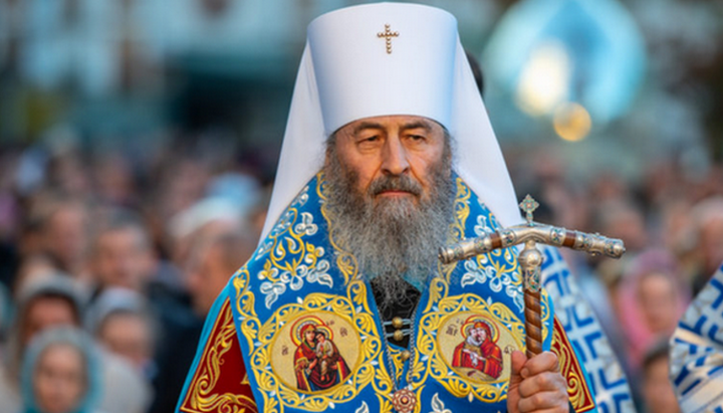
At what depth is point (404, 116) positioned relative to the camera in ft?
27.8

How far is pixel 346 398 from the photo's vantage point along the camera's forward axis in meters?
8.06

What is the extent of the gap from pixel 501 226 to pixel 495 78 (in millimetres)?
38795

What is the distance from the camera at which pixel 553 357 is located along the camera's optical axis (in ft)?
23.7

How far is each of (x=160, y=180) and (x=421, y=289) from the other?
23106 millimetres

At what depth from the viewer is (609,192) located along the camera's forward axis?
2868 centimetres

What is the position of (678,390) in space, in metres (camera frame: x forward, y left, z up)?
(9.58, -1.13, -0.65)

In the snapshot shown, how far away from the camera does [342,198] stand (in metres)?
8.50

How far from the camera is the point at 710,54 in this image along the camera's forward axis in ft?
194

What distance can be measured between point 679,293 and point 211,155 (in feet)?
86.9

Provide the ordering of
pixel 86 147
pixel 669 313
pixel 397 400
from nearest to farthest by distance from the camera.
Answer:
1. pixel 397 400
2. pixel 669 313
3. pixel 86 147

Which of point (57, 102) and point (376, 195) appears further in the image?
point (57, 102)

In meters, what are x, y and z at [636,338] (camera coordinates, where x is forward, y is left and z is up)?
(15.63, -1.59, -0.76)

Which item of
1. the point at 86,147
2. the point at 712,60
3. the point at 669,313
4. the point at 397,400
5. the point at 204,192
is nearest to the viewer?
the point at 397,400

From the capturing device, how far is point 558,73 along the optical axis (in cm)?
3220

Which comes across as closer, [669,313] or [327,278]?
[327,278]

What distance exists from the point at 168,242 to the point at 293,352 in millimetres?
11999

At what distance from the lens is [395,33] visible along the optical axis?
8.78 meters

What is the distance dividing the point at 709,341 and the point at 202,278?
4.15 meters

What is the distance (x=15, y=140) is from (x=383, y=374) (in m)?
47.0

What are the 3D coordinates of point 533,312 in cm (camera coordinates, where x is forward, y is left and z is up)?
(732, -47, -29)

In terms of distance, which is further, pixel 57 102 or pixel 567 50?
pixel 57 102

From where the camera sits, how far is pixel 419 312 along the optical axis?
8.29m
